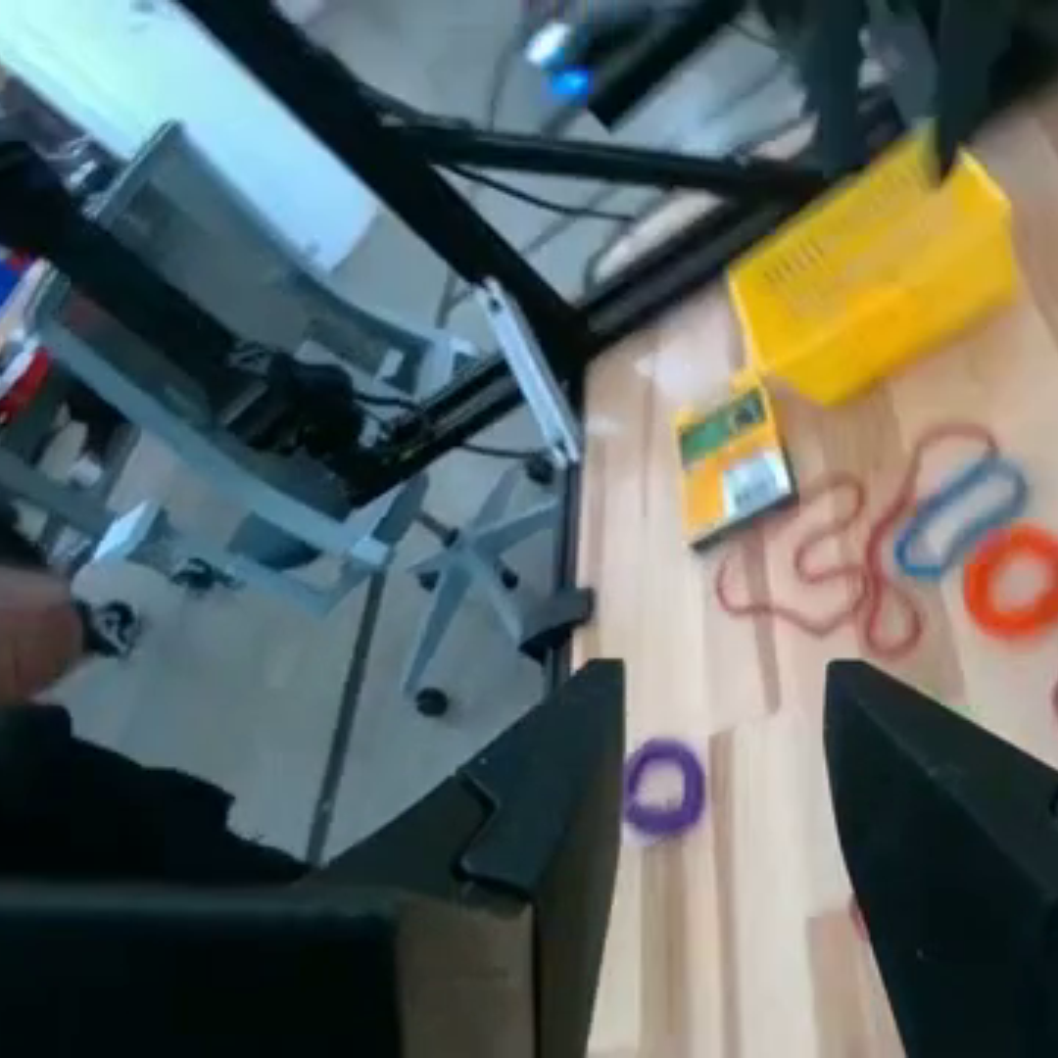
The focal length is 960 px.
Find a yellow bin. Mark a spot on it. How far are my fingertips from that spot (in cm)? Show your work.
Where the fingertips would meet: pixel (728, 697), depth ≈ 10.9 cm
Yellow bin: pixel (859, 239), depth ≈ 58.9 cm
Forward = object depth - fingertip depth = 58.9 - 10.9 = 48.0 cm
Right of the fingertips ≈ 12.8 cm
Down from the fingertips ≈ -20.1 cm
Straight-line distance = √(forward² + right² + down²) = √(48.0² + 12.8² + (-20.1)²) = 53.6 cm
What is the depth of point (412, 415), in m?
0.884
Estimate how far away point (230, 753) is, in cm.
259.5
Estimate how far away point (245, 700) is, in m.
2.717
